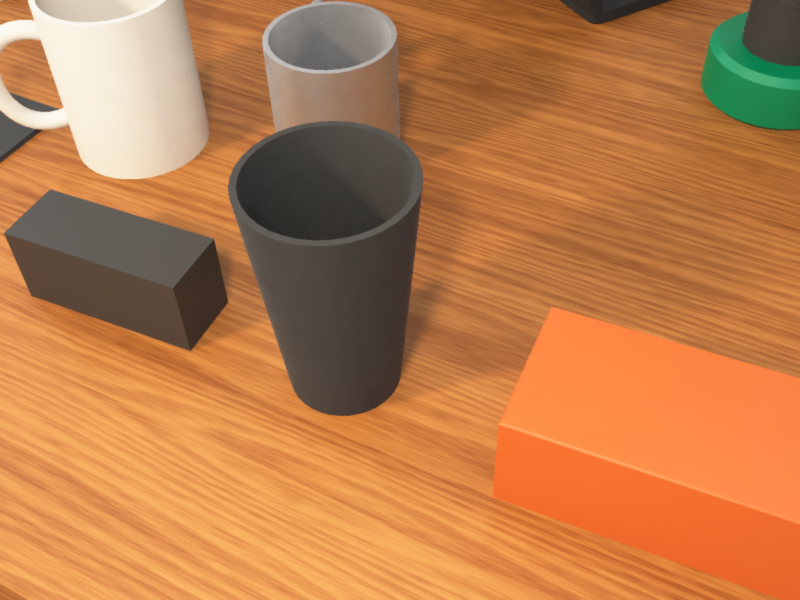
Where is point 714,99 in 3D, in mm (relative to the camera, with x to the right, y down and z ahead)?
(187, -120, 573)

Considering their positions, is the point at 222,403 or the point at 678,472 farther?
the point at 222,403

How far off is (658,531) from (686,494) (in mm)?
30

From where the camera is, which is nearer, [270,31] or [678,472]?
[678,472]

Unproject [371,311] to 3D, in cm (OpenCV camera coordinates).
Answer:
(-1.1, 0.4, 37.5)

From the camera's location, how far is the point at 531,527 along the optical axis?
38.8 centimetres

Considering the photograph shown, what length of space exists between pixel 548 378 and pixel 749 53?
11.43 inches

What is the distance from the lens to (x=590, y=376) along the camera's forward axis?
14.72 inches

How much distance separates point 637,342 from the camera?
15.17 inches

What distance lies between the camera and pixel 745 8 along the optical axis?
2.157 ft

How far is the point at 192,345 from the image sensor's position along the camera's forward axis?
1.499 feet

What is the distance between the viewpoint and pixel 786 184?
530mm

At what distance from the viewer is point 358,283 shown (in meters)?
0.358

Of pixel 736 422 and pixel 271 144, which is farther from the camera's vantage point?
pixel 271 144

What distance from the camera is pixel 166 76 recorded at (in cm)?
51.4

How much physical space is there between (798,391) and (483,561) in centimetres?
13.8

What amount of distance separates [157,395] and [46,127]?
7.84 inches
